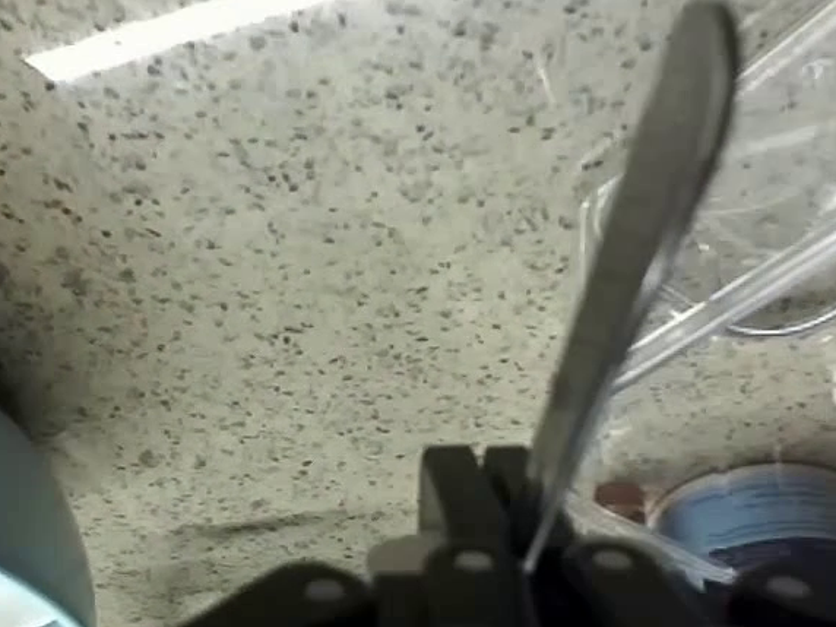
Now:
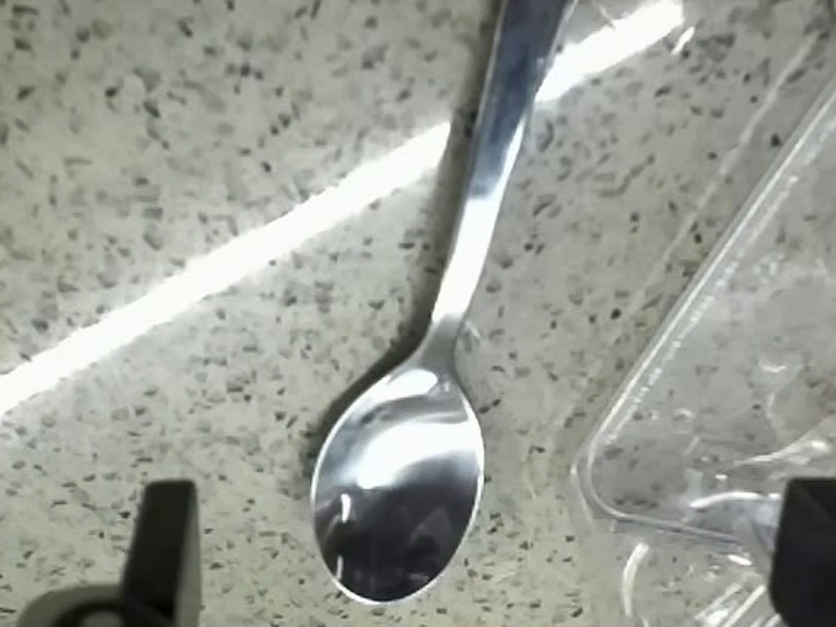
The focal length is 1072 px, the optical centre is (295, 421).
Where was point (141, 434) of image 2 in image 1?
[304, 114]
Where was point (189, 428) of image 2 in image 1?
[344, 120]
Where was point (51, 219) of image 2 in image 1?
out of view
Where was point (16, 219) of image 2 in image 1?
out of view
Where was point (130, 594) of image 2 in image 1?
on the gripper
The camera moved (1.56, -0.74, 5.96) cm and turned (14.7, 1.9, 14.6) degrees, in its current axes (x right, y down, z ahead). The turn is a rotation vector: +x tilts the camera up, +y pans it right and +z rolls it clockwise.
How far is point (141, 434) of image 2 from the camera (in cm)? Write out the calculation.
Same point in image 1: (304, 114)
Lens distortion: small
With the camera's turn undone = (304, 114) rotated by (-14.7, -1.9, -14.6) degrees = (228, 406)
Parallax in x = 228 - 141 = 87 px
Pixels from centre = 228 - 295 = -67 px
Depth = (focal length * move right - pixels from centre * move ahead) / parallax = (1072 * 1.56 - (-67) * 5.96) / 87 = (1672.32 - (-399.32)) / 87 = 2071.64 / 87 = 23.8 cm
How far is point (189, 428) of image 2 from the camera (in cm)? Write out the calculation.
Same point in image 1: (344, 120)
Lens distortion: small
With the camera's turn undone = (344, 120) rotated by (-14.7, -1.9, -14.6) degrees = (267, 402)
Parallax in x = 267 - 189 = 78 px
Pixels from centre = 267 - 295 = -28 px
Depth = (focal length * move right - pixels from centre * move ahead) / parallax = (1072 * 1.56 - (-28) * 5.96) / 78 = (1672.32 - (-166.88)) / 78 = 1839.2 / 78 = 23.6 cm
